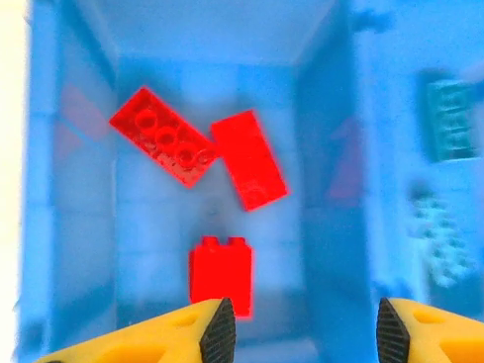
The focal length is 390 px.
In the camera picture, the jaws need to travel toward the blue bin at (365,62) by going up.
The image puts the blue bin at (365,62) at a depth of 19.2cm.
